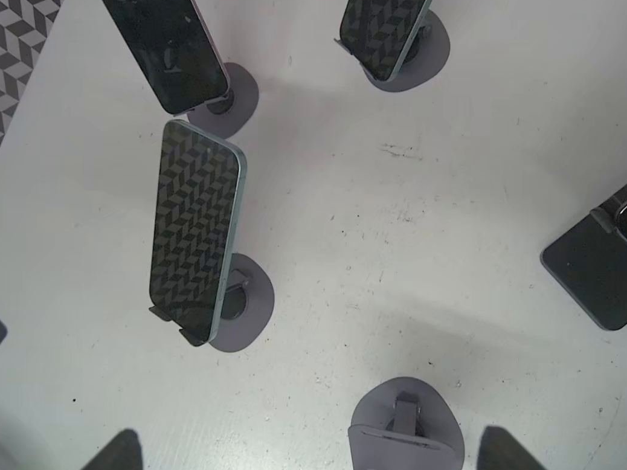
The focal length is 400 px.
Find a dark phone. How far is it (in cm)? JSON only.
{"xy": [203, 164], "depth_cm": 27.5}
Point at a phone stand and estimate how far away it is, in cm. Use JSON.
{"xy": [219, 116], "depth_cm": 44.1}
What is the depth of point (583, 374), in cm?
29.5
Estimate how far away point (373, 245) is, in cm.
36.1
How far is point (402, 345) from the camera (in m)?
0.336
